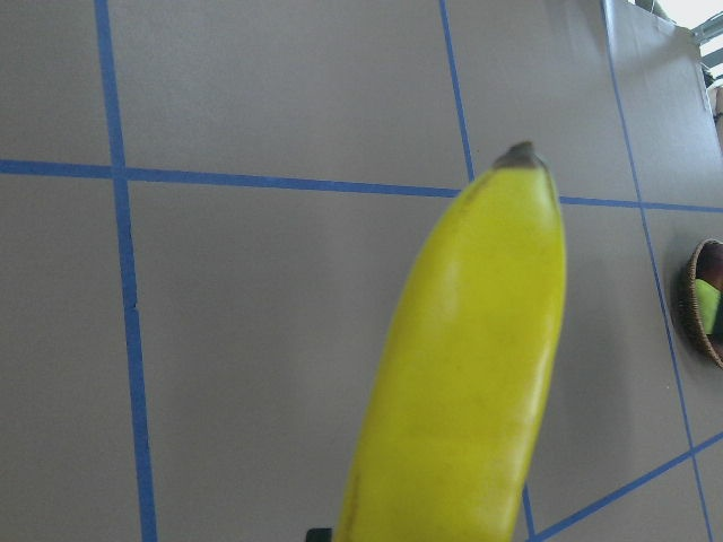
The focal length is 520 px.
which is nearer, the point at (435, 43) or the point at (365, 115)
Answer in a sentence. Between the point at (435, 43) and the point at (365, 115), the one more in the foreground is the point at (365, 115).
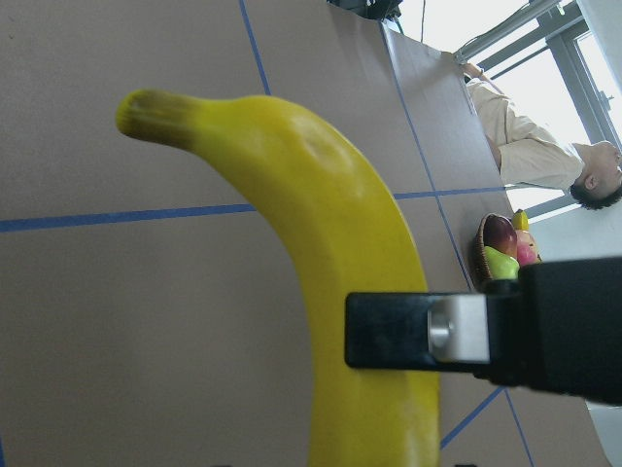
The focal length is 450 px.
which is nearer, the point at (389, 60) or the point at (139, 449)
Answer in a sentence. Between the point at (389, 60) and the point at (139, 449), the one more in the foreground is the point at (139, 449).
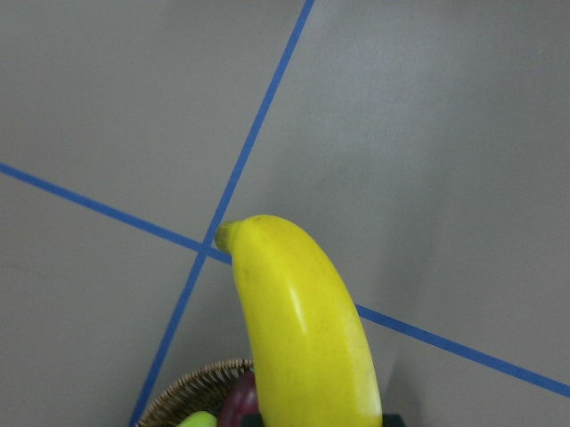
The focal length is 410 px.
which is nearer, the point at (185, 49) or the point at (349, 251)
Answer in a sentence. Between the point at (185, 49) and the point at (349, 251), the one more in the foreground is the point at (349, 251).
